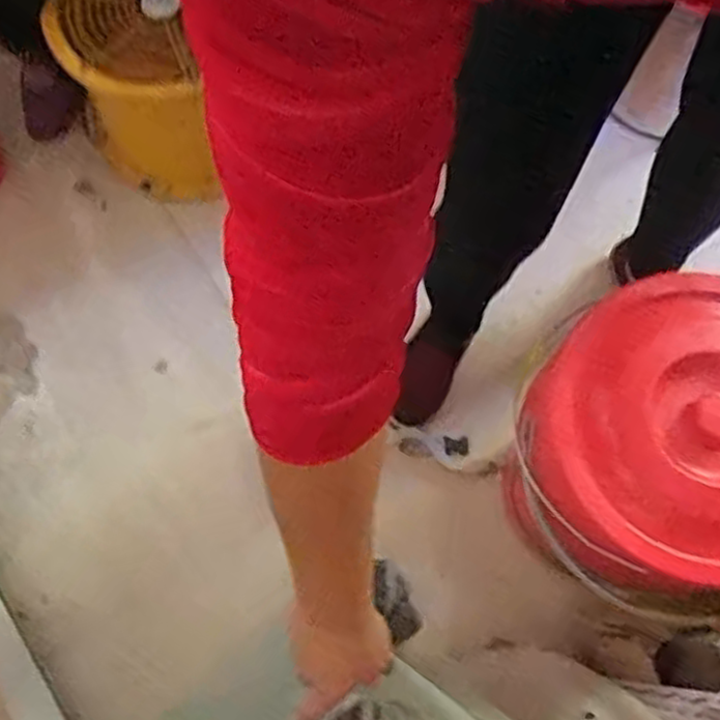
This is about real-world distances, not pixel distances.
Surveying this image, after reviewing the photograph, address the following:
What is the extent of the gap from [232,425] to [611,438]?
58.6 centimetres

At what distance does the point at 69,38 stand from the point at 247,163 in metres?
0.90

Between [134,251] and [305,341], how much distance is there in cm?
91.9

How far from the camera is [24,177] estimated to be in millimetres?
1331

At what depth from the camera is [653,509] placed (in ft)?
2.48

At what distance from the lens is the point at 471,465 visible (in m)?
1.16

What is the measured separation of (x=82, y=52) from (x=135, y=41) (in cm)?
7.9

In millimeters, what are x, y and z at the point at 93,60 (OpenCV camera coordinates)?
(-375, -413, 1065)

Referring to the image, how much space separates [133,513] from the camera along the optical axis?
1.09m

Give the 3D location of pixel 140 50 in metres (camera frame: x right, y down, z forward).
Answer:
(-0.321, -0.442, 1.107)

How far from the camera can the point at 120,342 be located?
3.746 ft

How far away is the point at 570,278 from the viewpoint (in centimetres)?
125.9

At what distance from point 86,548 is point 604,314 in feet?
2.54

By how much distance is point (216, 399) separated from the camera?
1.16 metres

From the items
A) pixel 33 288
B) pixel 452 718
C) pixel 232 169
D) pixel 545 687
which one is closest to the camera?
pixel 232 169

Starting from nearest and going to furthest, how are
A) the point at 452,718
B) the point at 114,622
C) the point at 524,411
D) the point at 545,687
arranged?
the point at 452,718 < the point at 545,687 < the point at 524,411 < the point at 114,622

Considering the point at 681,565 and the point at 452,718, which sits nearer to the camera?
the point at 452,718

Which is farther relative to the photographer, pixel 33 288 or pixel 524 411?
pixel 33 288

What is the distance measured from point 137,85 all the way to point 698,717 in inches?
41.74

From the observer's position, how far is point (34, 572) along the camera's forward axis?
3.380 feet

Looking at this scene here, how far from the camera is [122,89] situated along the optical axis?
1.11 m

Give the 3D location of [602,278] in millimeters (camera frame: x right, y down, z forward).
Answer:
(390, -128, 1266)

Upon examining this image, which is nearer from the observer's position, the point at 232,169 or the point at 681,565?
the point at 232,169
